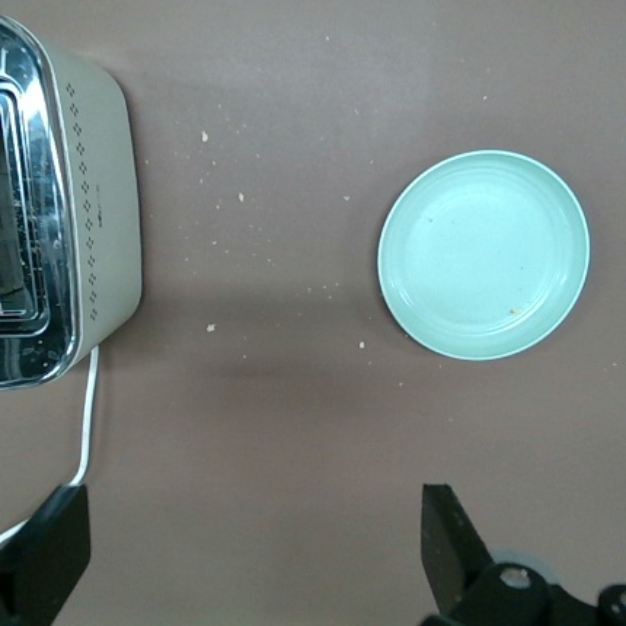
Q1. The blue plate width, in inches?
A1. roughly 7.7in

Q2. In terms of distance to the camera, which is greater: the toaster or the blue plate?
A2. The blue plate is further away.

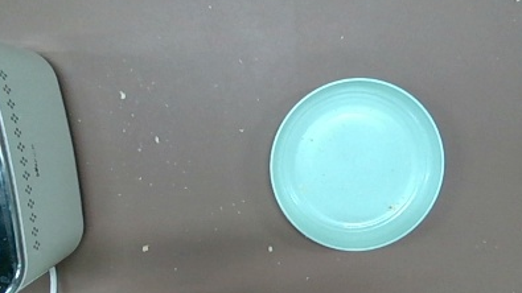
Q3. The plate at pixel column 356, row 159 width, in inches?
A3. roughly 7.7in

